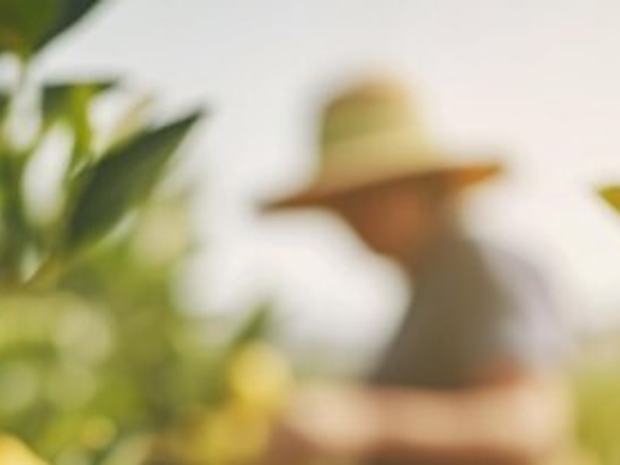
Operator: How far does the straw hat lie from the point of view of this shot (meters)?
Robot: 2.96 meters.
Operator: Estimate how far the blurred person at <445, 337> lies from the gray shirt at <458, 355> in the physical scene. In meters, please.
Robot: 0.04 meters.
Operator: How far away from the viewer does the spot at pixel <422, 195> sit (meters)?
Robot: 2.86 meters.
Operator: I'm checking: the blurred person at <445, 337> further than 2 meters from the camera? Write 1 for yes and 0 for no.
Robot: 1
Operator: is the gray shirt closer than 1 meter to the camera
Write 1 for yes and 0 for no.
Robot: 0
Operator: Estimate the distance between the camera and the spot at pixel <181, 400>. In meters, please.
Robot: 2.56 meters.
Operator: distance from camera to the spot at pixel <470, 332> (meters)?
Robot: 2.69 meters.
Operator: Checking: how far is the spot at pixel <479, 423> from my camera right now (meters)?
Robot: 2.61 meters.
